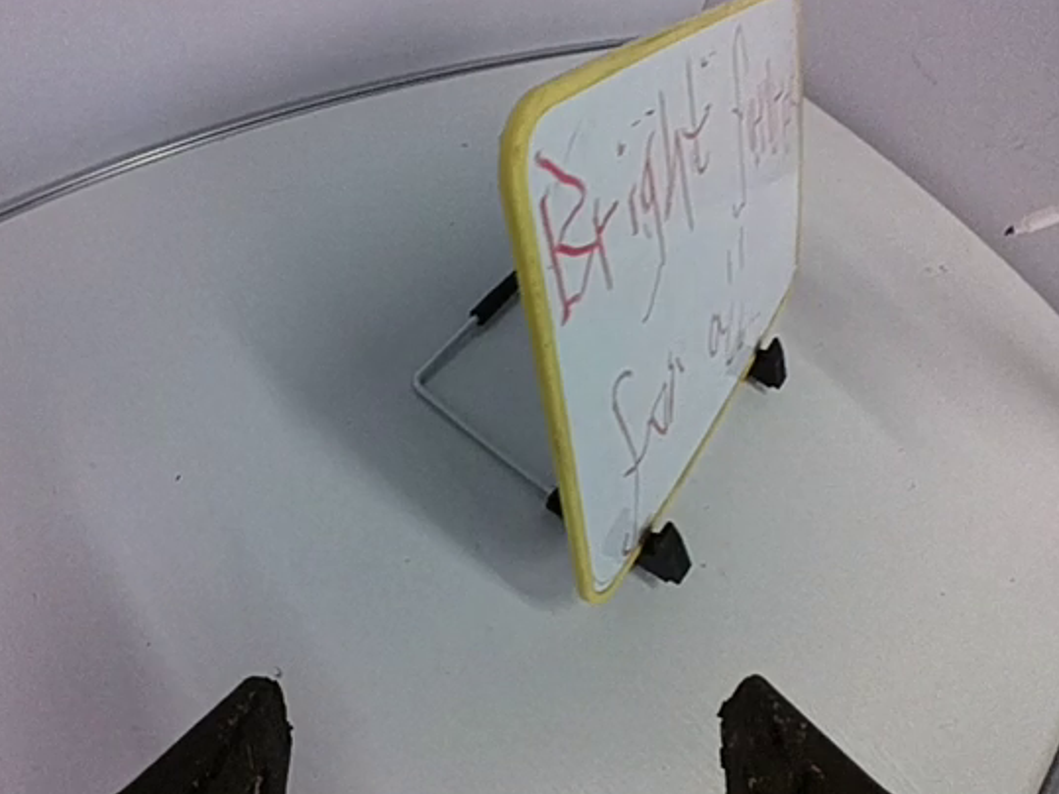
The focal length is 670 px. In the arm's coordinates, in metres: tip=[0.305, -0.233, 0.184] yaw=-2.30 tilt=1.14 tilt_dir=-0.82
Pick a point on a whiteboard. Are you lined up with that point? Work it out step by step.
Whiteboard: at (649, 162)
Going straight down, the gripper lands at: (427, 786)
Error right in the picture ~ 0.043 m
Error up in the picture ~ 0.159 m
Picture right, in the arm's axes = (cos(yaw), sin(yaw)) = (cos(-2.30), sin(-2.30)) = (-0.666, -0.746)
Picture up, in the arm's axes = (-sin(yaw), cos(yaw)) = (0.746, -0.666)
Move = error right * picture right + error up * picture up = 0.043 * (-0.666, -0.746) + 0.159 * (0.746, -0.666) = (0.090, -0.138) m
Goal = tip + move = (0.305, -0.233) + (0.090, -0.138) = (0.395, -0.371) m
Length of the move = sqrt(0.090**2 + (-0.138)**2) = 0.165 m
Lined up (within 0.02 m)? 0.165 >= 0.02, so no
